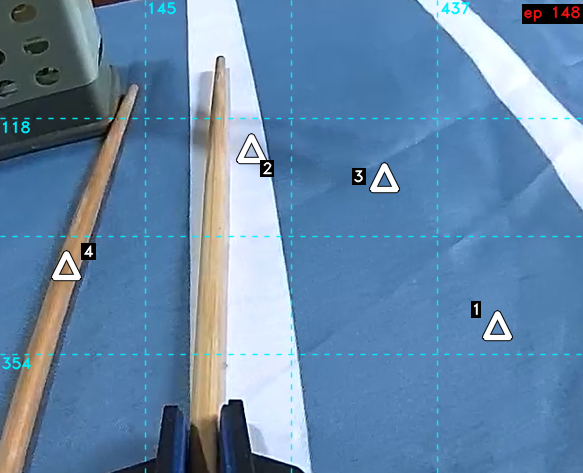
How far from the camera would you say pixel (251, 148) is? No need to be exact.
0.20 metres
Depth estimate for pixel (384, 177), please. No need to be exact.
0.19 metres
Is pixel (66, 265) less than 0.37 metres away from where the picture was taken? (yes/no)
Yes
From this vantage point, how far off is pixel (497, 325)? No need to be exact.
0.14 metres
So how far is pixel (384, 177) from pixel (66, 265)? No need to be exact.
0.11 metres
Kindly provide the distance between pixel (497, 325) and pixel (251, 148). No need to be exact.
0.11 metres
